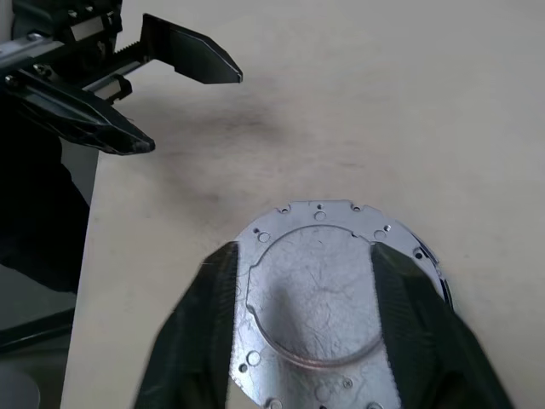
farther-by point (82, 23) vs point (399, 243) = 5.2 cm.
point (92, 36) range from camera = 18.0 cm.
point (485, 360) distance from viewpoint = 6.0 cm.
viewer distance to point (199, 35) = 20.2 cm.
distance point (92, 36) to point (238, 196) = 12.4 cm.
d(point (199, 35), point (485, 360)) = 20.9 cm.
